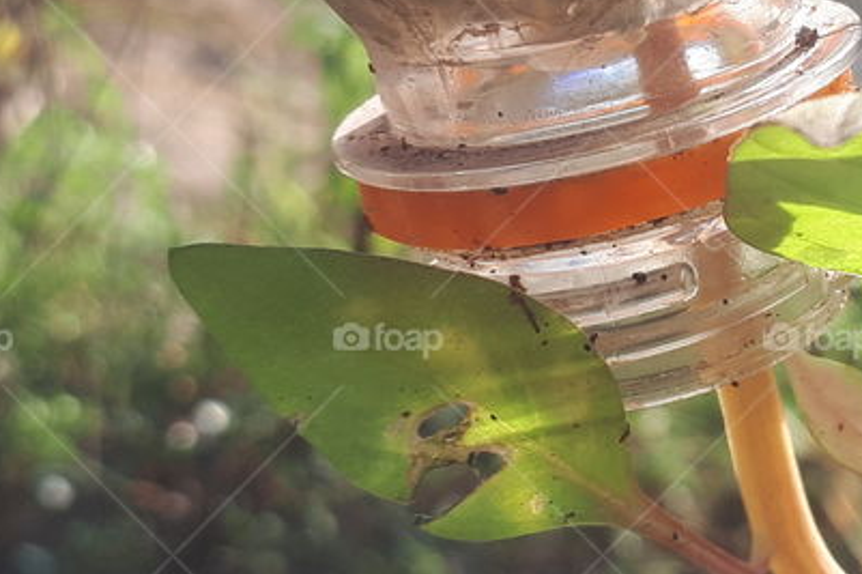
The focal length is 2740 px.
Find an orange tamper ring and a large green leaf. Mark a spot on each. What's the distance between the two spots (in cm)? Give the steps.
Orange tamper ring: at (559, 203), depth ≈ 16.1 cm
Large green leaf: at (422, 383), depth ≈ 16.1 cm
Difference across the image ≈ 1.3 cm
Depth difference = 16.1 - 16.1 = 0.0 cm
Total distance = √(difference across the image² + depth difference²) = √(1.3² + 0.0²) = 1.3 cm
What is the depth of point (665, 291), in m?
0.165
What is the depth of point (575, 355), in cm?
16.1
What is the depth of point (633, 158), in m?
0.160
